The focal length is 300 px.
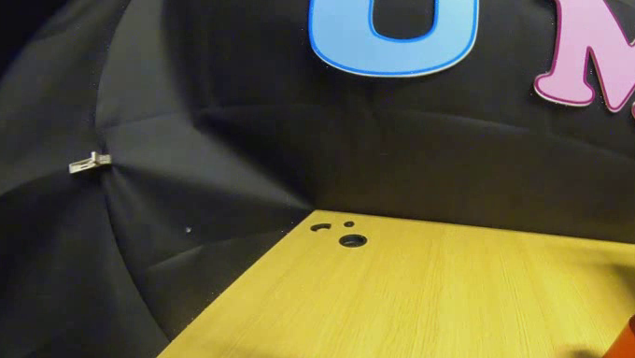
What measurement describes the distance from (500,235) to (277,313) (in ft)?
1.56

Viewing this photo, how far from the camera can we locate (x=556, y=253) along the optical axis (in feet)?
1.39

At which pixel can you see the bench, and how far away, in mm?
(395,297), 366 mm

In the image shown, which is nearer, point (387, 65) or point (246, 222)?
point (387, 65)

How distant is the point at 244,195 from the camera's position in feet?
2.20

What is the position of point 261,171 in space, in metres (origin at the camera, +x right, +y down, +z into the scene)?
(-0.124, -0.022, 0.664)

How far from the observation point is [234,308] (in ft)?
1.20

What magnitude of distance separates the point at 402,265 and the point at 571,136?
40.6 centimetres

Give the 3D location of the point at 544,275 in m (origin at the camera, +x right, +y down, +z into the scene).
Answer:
(0.374, 0.169, 0.365)

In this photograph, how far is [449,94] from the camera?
18.14 inches

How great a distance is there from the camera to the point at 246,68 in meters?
0.57

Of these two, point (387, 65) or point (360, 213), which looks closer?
point (387, 65)

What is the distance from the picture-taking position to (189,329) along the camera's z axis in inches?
12.63

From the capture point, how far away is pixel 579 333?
220 mm

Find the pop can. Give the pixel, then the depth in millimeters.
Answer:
(634, 350), 106 millimeters

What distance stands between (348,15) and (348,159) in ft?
1.05

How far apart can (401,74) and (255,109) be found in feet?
0.97

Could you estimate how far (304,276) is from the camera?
1.437ft

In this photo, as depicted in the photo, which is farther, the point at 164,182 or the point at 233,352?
the point at 164,182
